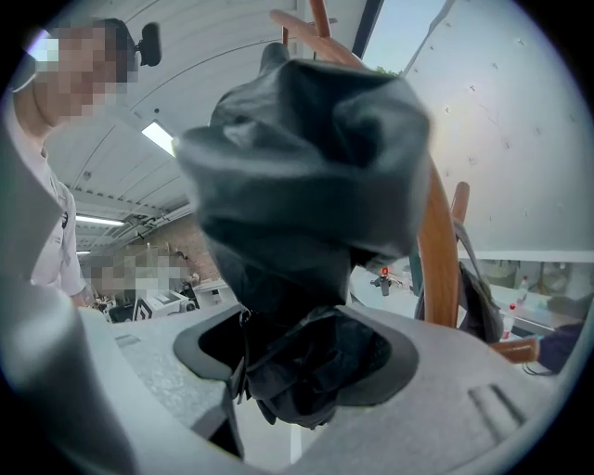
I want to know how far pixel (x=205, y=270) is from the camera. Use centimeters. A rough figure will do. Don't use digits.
Two hundred ninety centimetres
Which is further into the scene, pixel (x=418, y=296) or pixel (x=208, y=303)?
Pixel (x=208, y=303)
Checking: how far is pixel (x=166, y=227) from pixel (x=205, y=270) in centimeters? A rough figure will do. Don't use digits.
One hundred fifty-seven centimetres
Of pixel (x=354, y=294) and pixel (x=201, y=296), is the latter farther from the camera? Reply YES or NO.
YES
